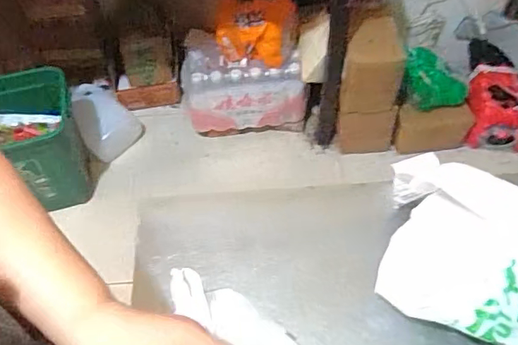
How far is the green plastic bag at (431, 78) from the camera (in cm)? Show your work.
Edge pixels: (402, 85), (467, 85)
Physical size ≈ 19.3 cm
Size in the image = 467 − 402 = 65 px
Focal length ≈ 510 px
Depth = focal length × physical size / size in the image = 510 × 19.3 / 65 = 151.4 cm
